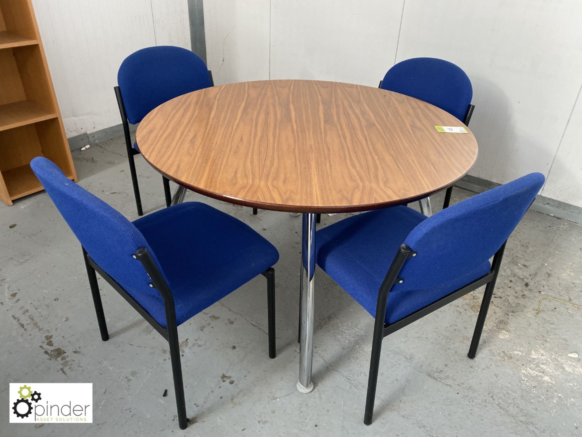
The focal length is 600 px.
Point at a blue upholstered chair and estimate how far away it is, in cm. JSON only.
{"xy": [163, 260], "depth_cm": 175.4}
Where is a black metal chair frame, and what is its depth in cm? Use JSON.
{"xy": [170, 316], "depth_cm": 157.3}
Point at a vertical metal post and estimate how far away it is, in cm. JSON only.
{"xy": [170, 330], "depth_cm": 159.8}
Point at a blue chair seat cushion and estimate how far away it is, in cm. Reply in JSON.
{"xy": [373, 259], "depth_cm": 176.8}
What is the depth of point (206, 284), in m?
1.68
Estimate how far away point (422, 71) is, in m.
2.50
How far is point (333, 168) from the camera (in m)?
1.69
